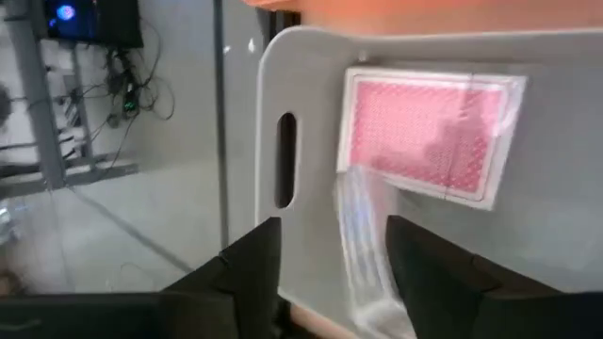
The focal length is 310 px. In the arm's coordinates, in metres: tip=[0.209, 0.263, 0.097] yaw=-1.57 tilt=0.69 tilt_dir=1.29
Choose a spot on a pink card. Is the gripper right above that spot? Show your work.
Pink card: at (428, 122)
Spot straight below the gripper: (410, 188)
Offset right in the image ≈ 0.008 m
Offset up in the image ≈ 0.036 m
Image right, in the arm's axes = (cos(yaw), sin(yaw)) = (cos(-1.57), sin(-1.57)) = (0.001, -1.000)
Image up, in the arm's axes = (-sin(yaw), cos(yaw)) = (1.000, 0.001)
Move = offset right × image right + offset up × image up = 0.008 × (0.001, -1.000) + 0.036 × (1.000, 0.001) = (0.036, -0.008) m
New position = tip + move = (0.209, 0.263) + (0.036, -0.008) = (0.245, 0.255) m
Distance to move = √(0.036² + (-0.008)²) = 0.037 m
Lined up (within 0.02 m)? 0.037 ≥ 0.02, so no
